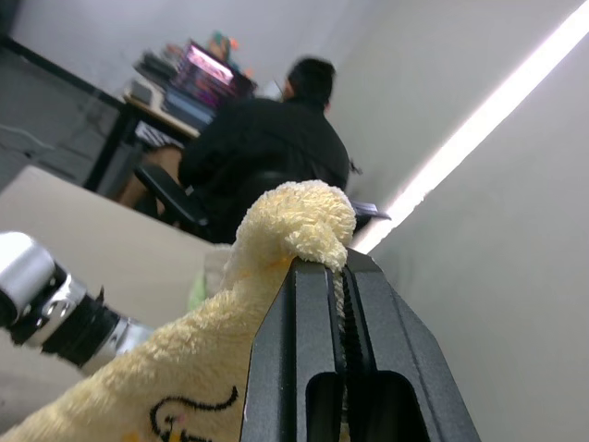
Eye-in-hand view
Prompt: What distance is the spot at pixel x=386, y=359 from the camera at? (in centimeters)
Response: roughly 6 cm

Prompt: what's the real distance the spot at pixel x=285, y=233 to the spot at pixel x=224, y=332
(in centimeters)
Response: roughly 4 cm

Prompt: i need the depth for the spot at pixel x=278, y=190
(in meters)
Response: roughly 0.11 m

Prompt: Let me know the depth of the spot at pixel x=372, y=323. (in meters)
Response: roughly 0.07 m

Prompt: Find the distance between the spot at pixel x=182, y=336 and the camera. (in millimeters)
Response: roughly 120 mm

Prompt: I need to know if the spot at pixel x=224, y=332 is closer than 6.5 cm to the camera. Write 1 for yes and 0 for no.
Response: 0

